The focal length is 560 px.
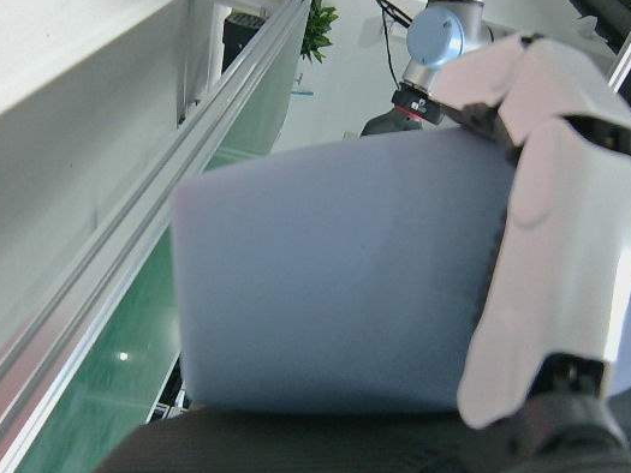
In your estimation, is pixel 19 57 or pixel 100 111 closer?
pixel 19 57

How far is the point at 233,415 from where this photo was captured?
98 mm

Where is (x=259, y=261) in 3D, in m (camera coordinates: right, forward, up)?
(-0.011, 0.104, -0.005)

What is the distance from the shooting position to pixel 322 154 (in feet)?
0.364

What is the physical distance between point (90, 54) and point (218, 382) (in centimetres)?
70.3

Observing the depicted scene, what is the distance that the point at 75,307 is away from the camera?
373mm

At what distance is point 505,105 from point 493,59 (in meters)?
0.014

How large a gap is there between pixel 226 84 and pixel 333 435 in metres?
0.658

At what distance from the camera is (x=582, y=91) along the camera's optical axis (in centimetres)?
8.5

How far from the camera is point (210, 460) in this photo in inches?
3.16

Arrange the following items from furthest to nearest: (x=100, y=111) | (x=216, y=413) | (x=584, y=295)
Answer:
(x=100, y=111) → (x=216, y=413) → (x=584, y=295)

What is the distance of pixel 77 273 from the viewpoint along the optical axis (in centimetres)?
40.8

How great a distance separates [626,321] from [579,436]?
5.1cm

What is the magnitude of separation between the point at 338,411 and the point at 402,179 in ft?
0.148

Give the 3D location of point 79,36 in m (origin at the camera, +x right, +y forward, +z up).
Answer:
(-0.278, 0.661, 0.236)

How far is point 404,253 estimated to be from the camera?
102 mm

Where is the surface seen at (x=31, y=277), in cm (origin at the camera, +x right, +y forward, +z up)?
(-35.9, 70.3, -5.3)

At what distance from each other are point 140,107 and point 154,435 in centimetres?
90.7

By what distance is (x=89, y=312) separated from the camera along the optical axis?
0.379m

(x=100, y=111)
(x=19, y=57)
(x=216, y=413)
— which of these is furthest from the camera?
(x=100, y=111)

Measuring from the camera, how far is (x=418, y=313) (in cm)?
10.1

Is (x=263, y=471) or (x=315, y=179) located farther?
(x=315, y=179)

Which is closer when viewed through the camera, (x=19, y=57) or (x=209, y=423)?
(x=209, y=423)
